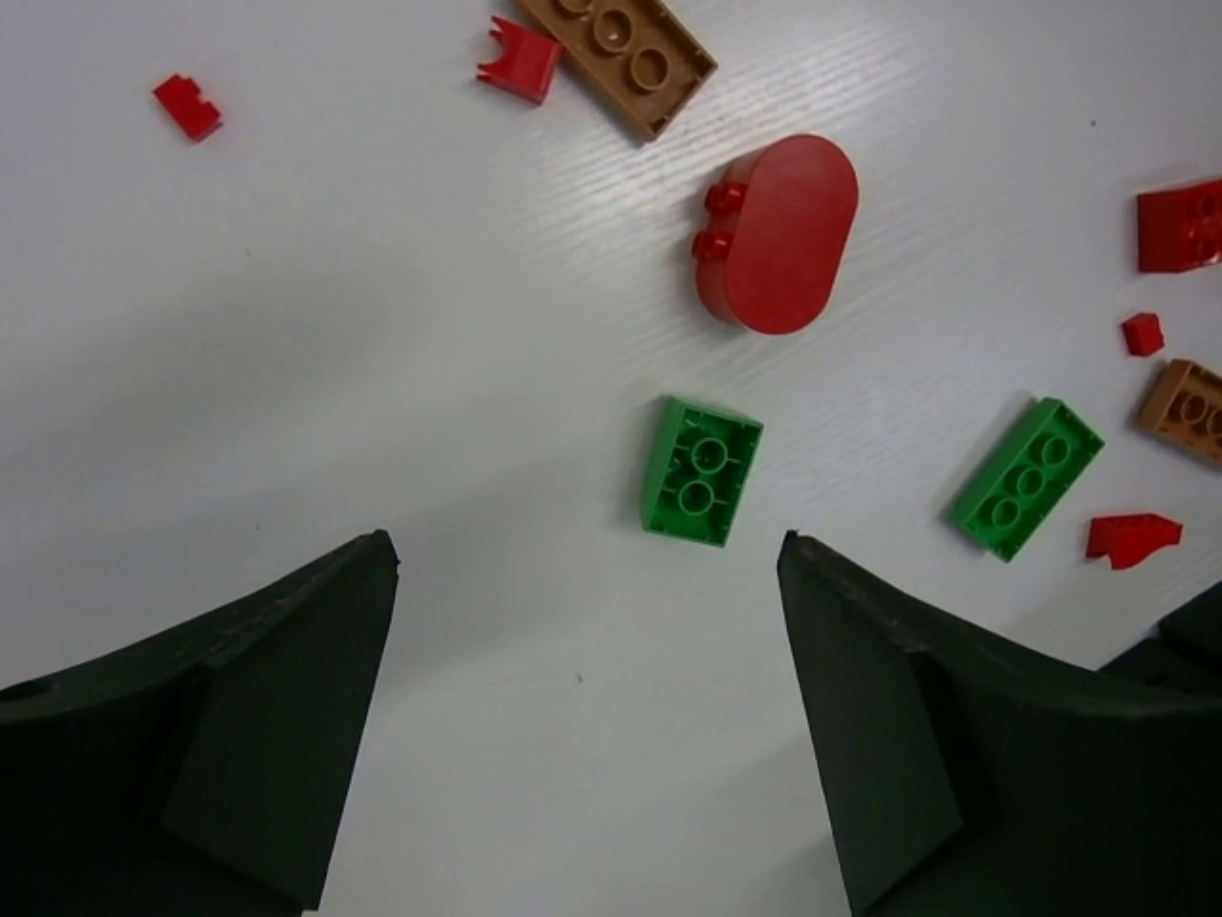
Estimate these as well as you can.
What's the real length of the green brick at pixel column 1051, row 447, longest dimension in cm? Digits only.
6.4

